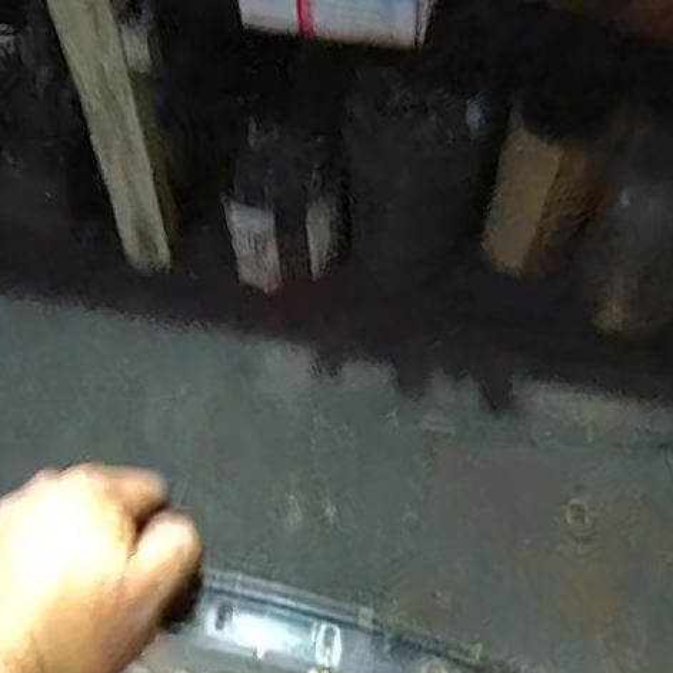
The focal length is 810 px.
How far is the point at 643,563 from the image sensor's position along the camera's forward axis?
36.95 inches

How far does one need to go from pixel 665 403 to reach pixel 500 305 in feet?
0.788

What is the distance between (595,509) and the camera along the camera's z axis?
38.53 inches

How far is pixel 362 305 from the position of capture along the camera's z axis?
104.9cm

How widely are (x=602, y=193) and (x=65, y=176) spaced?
688mm

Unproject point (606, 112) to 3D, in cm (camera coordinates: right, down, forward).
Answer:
(29.2, -24.2, 85.3)

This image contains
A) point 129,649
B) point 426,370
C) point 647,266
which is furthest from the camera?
point 426,370

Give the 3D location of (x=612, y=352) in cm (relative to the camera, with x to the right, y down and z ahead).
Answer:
(34.8, 2.0, 101.3)

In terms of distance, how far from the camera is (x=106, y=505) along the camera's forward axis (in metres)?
0.376

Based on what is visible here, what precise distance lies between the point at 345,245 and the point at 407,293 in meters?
0.104

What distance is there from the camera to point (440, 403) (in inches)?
41.63

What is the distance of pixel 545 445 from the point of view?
40.34 inches

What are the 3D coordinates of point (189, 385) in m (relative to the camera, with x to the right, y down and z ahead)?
(-0.189, 0.062, 1.061)

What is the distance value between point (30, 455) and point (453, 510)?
526mm

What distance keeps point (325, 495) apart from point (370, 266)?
28.8 centimetres

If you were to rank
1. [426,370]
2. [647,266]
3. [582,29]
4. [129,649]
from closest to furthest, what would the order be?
1. [129,649]
2. [582,29]
3. [647,266]
4. [426,370]

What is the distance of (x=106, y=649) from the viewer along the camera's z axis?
349 mm

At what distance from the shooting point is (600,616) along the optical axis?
91.9cm

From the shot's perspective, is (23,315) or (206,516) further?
(23,315)

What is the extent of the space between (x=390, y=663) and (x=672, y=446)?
761 millimetres

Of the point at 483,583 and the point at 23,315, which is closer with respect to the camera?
the point at 483,583

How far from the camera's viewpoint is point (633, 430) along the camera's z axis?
1012 millimetres

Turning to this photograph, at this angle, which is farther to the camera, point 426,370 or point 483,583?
point 426,370
